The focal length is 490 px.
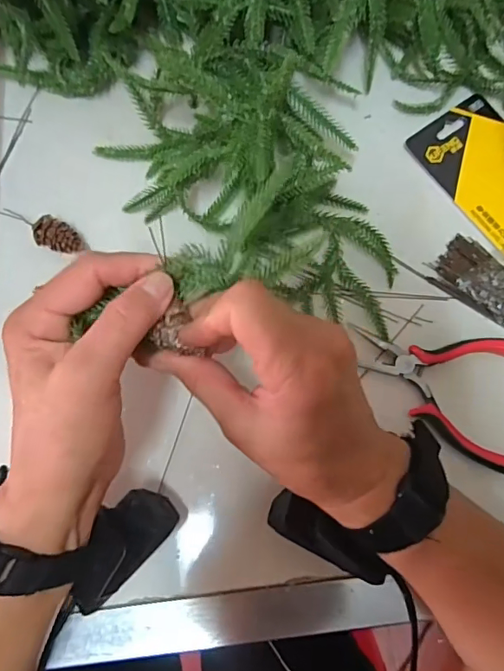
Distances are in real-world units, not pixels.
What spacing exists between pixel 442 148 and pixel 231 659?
1.703 ft

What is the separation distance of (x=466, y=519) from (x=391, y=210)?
0.221m

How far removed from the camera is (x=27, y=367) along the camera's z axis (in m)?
0.217

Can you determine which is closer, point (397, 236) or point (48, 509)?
point (48, 509)

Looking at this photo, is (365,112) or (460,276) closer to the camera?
(460,276)

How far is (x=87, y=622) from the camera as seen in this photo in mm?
295

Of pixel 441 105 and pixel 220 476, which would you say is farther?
pixel 441 105

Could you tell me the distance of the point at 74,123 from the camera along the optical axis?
38.4 centimetres

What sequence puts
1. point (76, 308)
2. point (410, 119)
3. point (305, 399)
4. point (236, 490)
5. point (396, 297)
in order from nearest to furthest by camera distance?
point (305, 399) → point (76, 308) → point (236, 490) → point (396, 297) → point (410, 119)

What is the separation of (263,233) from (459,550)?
0.222 metres

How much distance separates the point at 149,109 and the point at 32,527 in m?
0.289

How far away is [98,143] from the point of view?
14.88 inches

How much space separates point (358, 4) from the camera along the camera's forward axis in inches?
13.52

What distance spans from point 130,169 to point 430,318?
0.246 metres

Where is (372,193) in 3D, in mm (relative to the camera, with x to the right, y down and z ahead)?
(91, -108, 372)

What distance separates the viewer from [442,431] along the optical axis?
0.317m

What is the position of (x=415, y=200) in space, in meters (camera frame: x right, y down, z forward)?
(0.123, -0.102, 0.370)

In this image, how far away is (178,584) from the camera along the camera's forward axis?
30.6 cm

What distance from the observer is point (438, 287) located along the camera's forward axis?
0.350 m

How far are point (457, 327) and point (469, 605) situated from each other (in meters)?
0.175

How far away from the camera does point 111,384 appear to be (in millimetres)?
212

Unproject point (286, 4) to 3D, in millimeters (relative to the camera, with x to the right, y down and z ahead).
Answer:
(24, -230, 342)

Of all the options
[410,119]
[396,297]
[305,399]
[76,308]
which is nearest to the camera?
[305,399]
